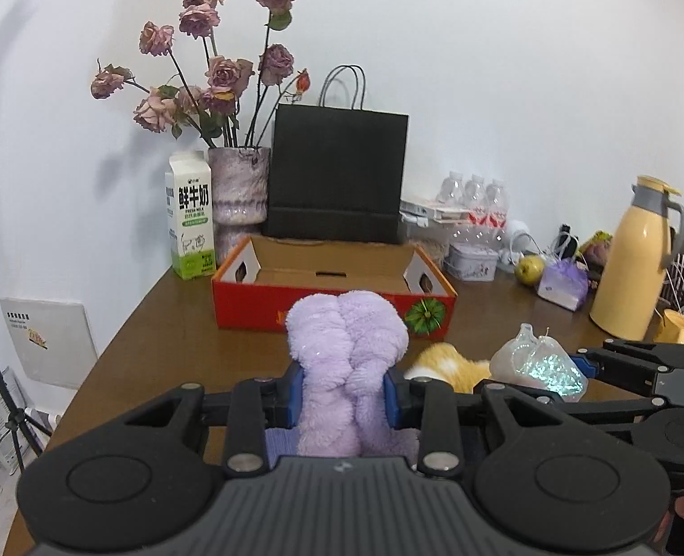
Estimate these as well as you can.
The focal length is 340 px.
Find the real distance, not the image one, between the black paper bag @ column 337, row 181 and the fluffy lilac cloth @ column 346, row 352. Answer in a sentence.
From the black paper bag @ column 337, row 181 to the fluffy lilac cloth @ column 346, row 352 it is 51.2 cm.
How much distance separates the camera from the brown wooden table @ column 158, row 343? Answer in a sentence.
The range from the camera to the brown wooden table @ column 158, row 343 is 38.1 cm.
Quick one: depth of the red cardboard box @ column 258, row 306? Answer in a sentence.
In this image, the depth of the red cardboard box @ column 258, row 306 is roughly 41.7 cm.
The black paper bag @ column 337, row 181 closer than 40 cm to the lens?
No.
